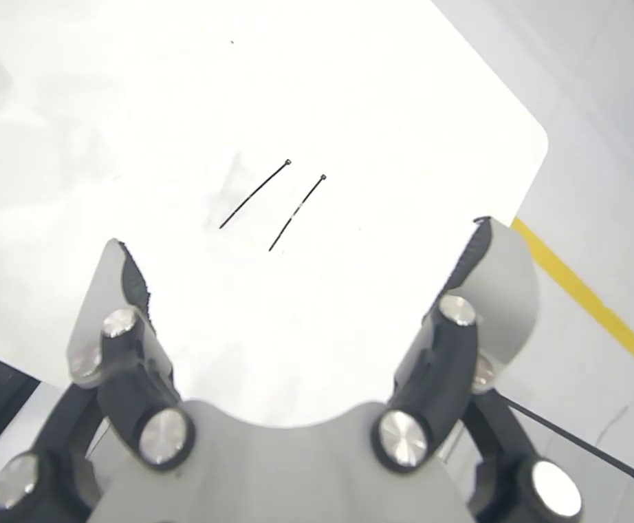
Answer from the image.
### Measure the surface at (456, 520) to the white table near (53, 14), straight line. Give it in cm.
roughly 41.2 cm

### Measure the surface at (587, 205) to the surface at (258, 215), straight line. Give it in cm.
roughly 148.1 cm

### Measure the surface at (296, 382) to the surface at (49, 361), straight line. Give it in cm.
roughly 23.3 cm

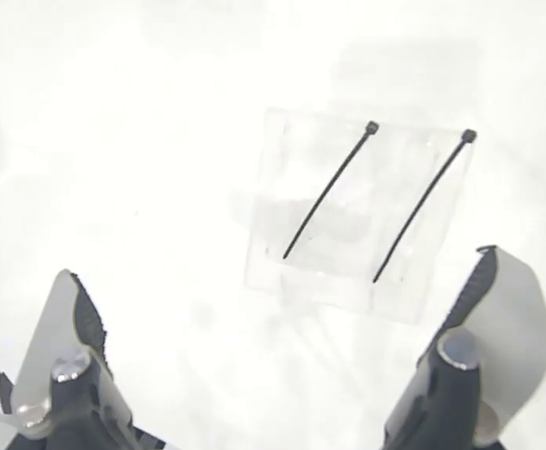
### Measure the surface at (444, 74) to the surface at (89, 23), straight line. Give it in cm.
roughly 20.3 cm

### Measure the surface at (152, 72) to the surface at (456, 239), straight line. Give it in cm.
roughly 20.4 cm

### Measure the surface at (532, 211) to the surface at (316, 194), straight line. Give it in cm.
roughly 11.8 cm

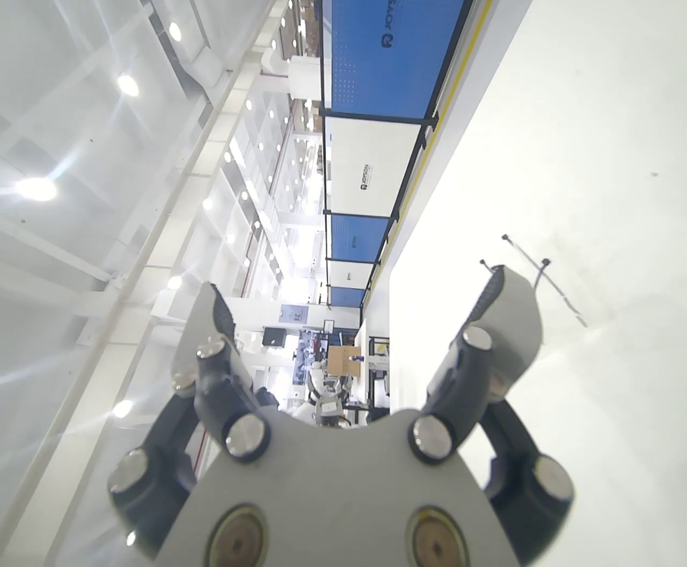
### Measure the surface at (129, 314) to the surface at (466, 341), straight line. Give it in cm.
roughly 379.0 cm

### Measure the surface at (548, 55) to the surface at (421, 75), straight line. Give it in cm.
roughly 179.7 cm

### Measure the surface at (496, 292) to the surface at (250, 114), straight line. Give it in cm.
roughly 533.8 cm

